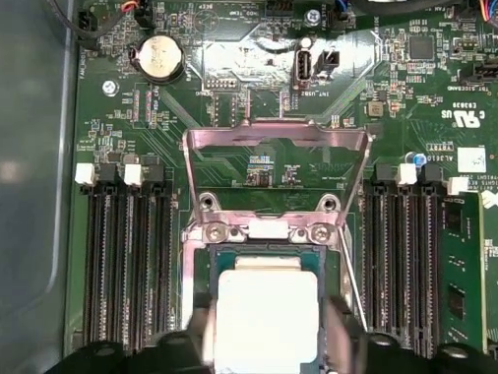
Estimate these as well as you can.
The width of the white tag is 1.3 centimetres.
